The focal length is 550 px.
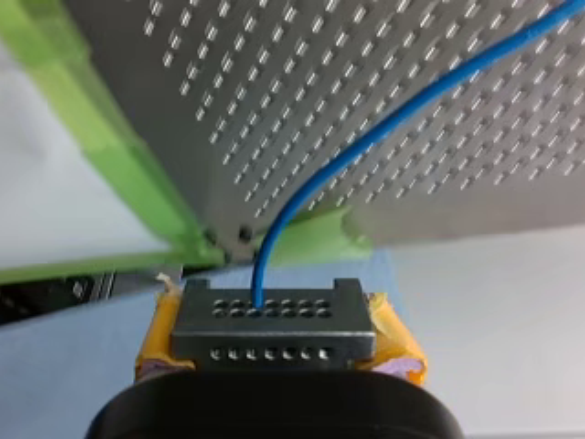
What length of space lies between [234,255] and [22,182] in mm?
165

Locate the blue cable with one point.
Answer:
[388, 123]

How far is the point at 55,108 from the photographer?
319 mm

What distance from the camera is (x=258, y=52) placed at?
28.2 cm

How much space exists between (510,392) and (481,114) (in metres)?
0.550

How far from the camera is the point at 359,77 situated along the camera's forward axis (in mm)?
293

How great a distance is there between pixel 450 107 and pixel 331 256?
152mm

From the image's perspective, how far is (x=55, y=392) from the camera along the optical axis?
53.2 centimetres

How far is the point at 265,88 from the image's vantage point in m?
0.301

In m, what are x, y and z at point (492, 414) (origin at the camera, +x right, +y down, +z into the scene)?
(0.265, 0.258, 0.742)

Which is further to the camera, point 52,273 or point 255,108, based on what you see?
point 52,273

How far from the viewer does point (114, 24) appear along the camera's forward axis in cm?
27.1

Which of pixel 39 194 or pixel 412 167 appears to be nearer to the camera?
pixel 412 167

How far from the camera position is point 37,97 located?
31.3 centimetres

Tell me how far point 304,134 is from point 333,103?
0.031 metres

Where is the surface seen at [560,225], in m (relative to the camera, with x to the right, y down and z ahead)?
(0.186, 0.005, 0.396)

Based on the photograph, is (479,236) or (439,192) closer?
(439,192)

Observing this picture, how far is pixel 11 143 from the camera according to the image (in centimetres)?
34.7
